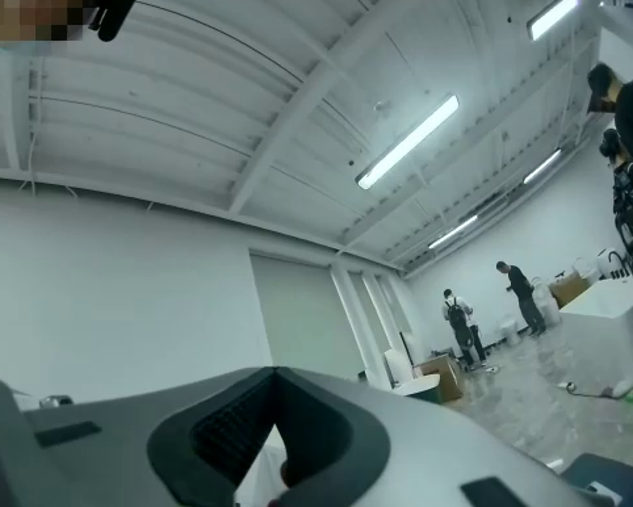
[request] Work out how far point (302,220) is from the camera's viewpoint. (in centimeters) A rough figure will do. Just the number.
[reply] 265
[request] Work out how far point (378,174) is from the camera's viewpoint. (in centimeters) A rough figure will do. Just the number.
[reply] 188
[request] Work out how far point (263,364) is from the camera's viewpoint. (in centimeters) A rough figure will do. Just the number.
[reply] 139
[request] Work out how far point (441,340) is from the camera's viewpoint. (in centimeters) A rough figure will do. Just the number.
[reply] 414
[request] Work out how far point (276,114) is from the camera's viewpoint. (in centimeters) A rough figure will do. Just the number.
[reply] 142
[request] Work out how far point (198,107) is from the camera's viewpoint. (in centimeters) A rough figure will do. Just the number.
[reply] 112
